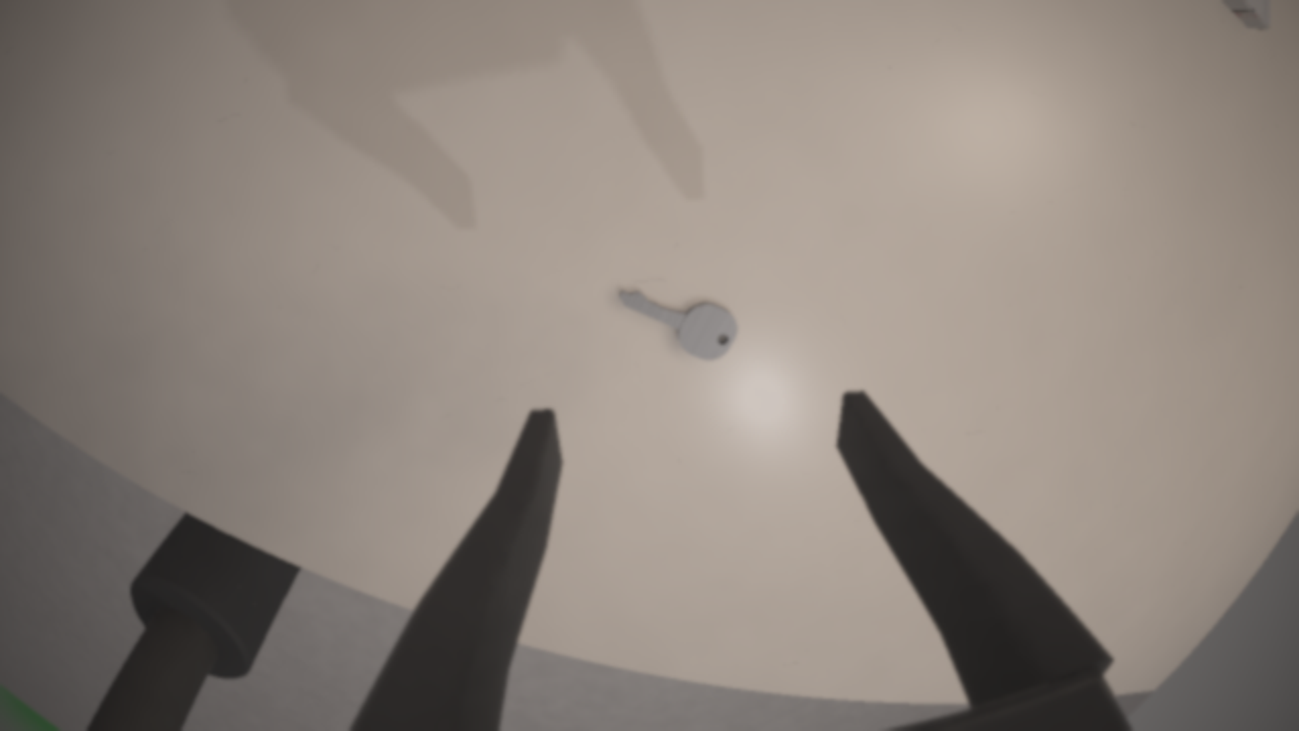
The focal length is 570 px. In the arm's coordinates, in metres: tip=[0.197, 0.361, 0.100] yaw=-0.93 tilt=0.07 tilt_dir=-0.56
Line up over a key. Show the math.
Key: at (691, 323)
Going straight down, the gripper lands at: (666, 322)
Error right in the image ≈ 0.008 m
Error up in the image ≈ -0.001 m
Image right, in the arm's axes = (cos(yaw), sin(yaw)) = (cos(-0.93), sin(-0.93)) = (0.598, -0.802)
Image up, in the arm's axes = (-sin(yaw), cos(yaw)) = (0.802, 0.598)
Move = error right · image right + error up · image up = 0.008 · (0.598, -0.802) + (-0.001) · (0.802, 0.598) = (0.004, -0.007) m
New position = tip + move = (0.197, 0.361) + (0.004, -0.007) = (0.201, 0.354) m
Distance to move = √(0.004² + (-0.007)²) = 0.008 m
Lined up before the move (within 0.02 m)? 0.008 < 0.02, so yes
